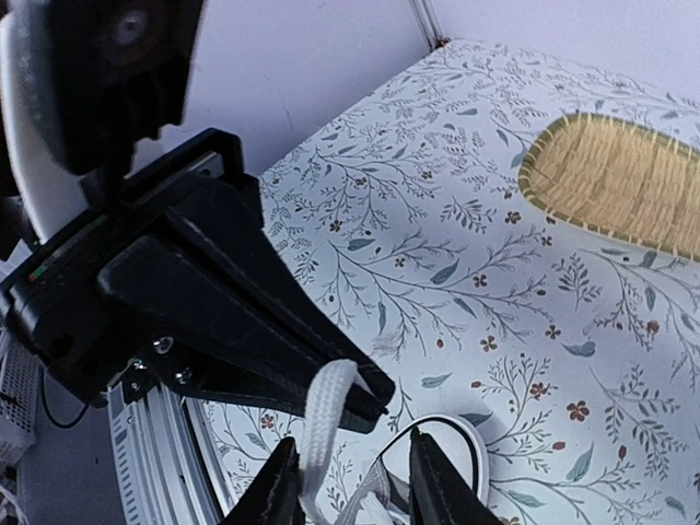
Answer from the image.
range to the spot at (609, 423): 0.205 meters
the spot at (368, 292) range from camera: 0.370 meters
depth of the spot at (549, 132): 0.347 meters
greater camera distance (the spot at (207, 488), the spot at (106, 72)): the spot at (207, 488)
